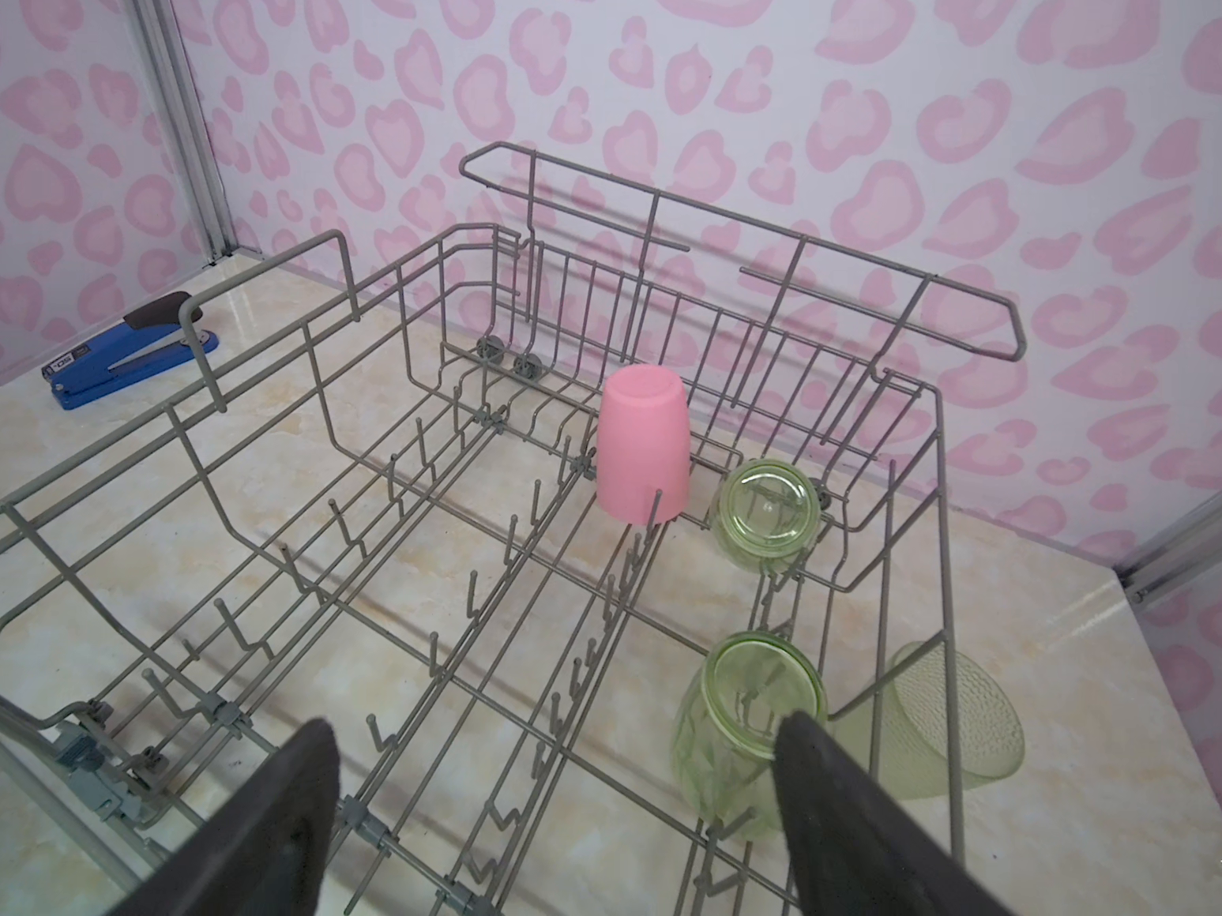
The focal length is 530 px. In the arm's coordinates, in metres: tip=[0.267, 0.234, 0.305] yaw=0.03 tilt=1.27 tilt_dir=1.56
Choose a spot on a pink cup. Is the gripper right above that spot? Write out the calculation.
Pink cup: pixel (643, 411)
Spot straight below the gripper: below the image
Gap right in the image ≈ 0.086 m
Gap up in the image ≈ 0.258 m
Image right, in the arm's axes = (cos(yaw), sin(yaw)) = (cos(0.03), sin(0.03)) = (1.000, 0.030)
Image up, in the arm's axes = (-sin(yaw), cos(yaw)) = (-0.030, 1.000)
Move = gap right × image right + gap up × image up = 0.086 × (1.000, 0.030) + 0.258 × (-0.030, 1.000) = (0.078, 0.261) m
New position = tip + move = (0.267, 0.234) + (0.078, 0.261) = (0.345, 0.495) m
Length of the move = √(0.078² + 0.261²) = 0.272 m
Lined up (within 0.02 m)? 0.272 ≥ 0.02, so no
